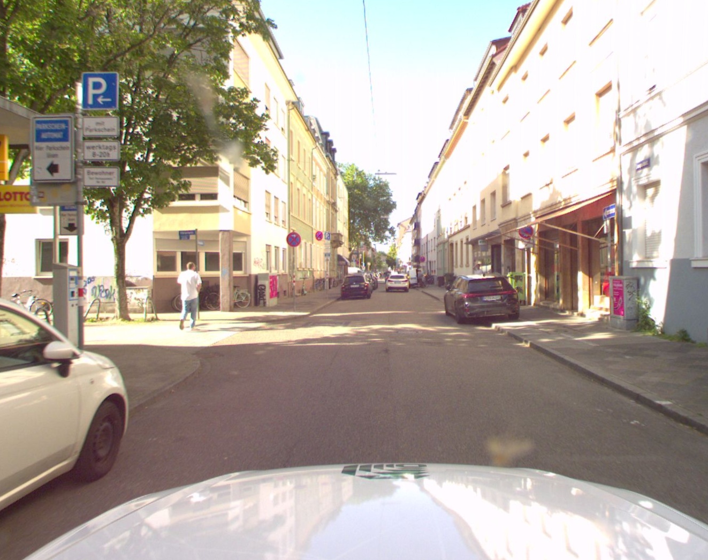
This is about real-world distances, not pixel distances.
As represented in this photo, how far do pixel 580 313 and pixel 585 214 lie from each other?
115 inches

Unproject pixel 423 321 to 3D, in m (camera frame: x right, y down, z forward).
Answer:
(2.13, 1.24, 15.74)

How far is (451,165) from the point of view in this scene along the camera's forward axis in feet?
149

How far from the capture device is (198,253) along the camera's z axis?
2434 cm

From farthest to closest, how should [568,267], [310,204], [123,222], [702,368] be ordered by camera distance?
[310,204]
[123,222]
[568,267]
[702,368]

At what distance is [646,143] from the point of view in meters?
11.2

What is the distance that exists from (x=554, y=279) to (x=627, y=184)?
7.65 m

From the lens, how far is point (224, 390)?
6951 millimetres

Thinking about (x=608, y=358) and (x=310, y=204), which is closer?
(x=608, y=358)

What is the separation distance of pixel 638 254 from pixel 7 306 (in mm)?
12214

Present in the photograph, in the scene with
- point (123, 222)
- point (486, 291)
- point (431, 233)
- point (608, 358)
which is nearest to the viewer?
point (608, 358)

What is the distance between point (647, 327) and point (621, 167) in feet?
13.1

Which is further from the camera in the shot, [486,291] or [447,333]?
[486,291]

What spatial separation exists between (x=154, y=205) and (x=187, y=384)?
37.1 feet

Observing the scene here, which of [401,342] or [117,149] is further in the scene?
[401,342]

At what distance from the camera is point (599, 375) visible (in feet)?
23.9

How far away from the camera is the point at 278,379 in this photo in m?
7.42

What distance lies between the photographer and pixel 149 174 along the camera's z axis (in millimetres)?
15371

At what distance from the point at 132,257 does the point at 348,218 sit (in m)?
60.4

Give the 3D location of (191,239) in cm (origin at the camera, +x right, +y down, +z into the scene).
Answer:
(-651, -165, 2131)

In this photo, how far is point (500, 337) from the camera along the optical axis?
12.0 meters

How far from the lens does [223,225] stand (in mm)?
19846

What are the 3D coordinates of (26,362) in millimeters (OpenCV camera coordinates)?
(-1996, 493, 3290)
